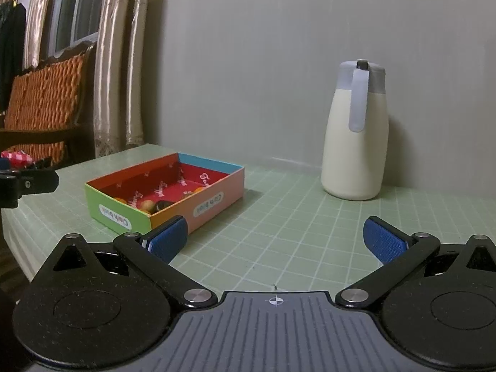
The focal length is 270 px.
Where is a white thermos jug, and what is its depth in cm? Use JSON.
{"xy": [357, 128], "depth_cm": 42.9}
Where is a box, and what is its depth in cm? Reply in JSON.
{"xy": [176, 175], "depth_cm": 54.4}
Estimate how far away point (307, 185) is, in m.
0.583
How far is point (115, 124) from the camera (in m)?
0.782
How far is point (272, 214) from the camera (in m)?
0.442
